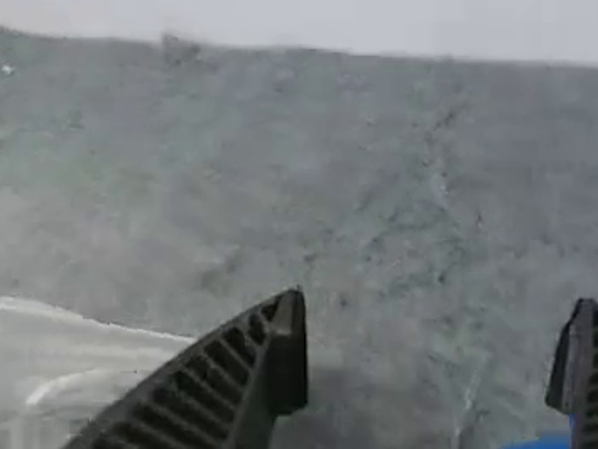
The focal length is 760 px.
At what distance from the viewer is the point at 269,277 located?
0.381 meters

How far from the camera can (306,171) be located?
1.425 ft

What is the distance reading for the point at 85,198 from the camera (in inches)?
17.99

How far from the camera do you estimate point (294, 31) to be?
22.02 inches

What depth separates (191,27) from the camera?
59.7 cm

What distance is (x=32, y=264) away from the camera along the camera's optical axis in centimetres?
42.6

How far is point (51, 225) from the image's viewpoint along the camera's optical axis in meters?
0.447

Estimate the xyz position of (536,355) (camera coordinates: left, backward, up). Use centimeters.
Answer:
(-9.9, -31.7, -5.5)

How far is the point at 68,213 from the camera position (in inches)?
17.75

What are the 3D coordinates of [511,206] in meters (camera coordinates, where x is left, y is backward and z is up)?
(-0.107, -0.380, 0.009)

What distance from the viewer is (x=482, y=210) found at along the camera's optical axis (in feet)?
1.253

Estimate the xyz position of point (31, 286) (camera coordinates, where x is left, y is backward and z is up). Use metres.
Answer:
(0.137, -0.414, -0.031)
